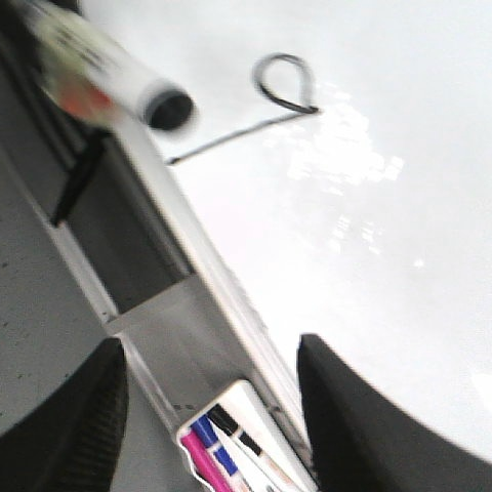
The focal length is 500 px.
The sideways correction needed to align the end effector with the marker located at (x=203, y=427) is 0.9 cm left.
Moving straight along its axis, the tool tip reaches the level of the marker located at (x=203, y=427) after 26.6 cm.
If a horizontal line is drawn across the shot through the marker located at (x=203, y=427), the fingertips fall above it.
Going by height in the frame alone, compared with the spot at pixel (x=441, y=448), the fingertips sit higher.
